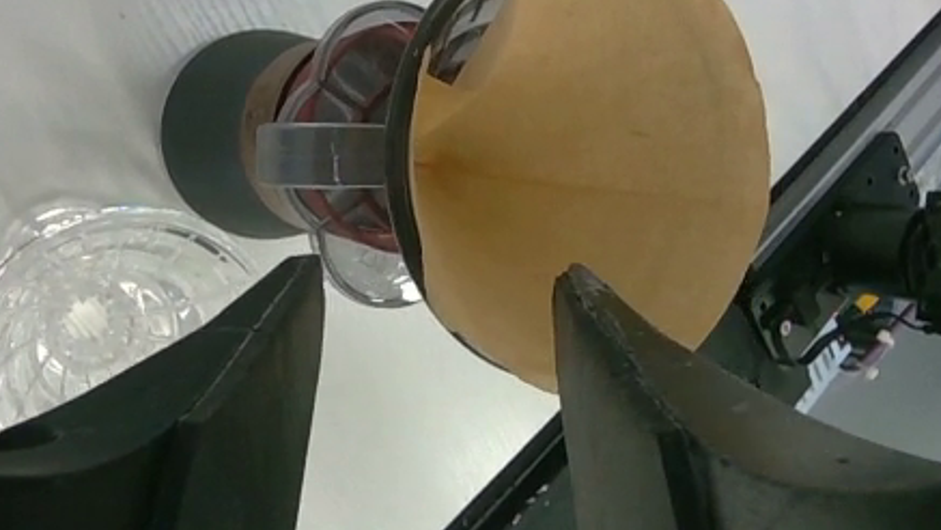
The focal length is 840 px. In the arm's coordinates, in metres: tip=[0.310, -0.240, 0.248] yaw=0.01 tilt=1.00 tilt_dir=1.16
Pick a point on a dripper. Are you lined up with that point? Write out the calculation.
Dripper: at (336, 141)
Where the gripper would land if lowered straight down: (145, 228)
Error right in the image ≈ -0.004 m
Error up in the image ≈ 0.027 m
Image right, in the arm's axes = (cos(yaw), sin(yaw)) = (cos(0.01), sin(0.01)) = (1.000, 0.010)
Image up, in the arm's axes = (-sin(yaw), cos(yaw)) = (-0.010, 1.000)
Move = error right · image right + error up · image up = -0.004 · (1.000, 0.010) + 0.027 · (-0.010, 1.000) = (-0.004, 0.027) m
New position = tip + move = (0.310, -0.240) + (-0.004, 0.027) = (0.306, -0.213) m
Length of the move = √((-0.004)² + 0.027²) = 0.027 m
Lined up (within 0.02 m)? 0.027 ≥ 0.02, so no
